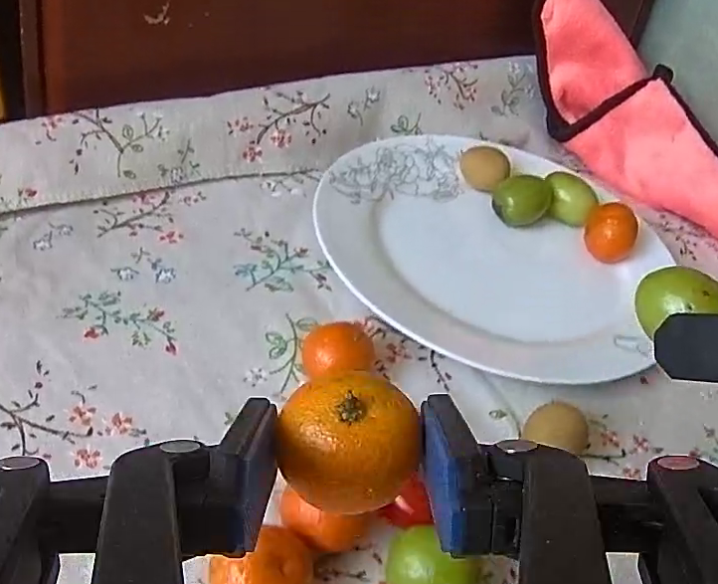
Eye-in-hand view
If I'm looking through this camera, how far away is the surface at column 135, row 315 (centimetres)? about 31.5 cm
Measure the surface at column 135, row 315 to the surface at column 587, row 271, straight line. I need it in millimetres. about 235 mm
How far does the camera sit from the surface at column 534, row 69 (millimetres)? about 490 mm
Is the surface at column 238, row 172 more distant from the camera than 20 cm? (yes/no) yes
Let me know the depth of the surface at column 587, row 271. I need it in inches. about 15.4 in
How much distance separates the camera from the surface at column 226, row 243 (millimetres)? about 364 mm
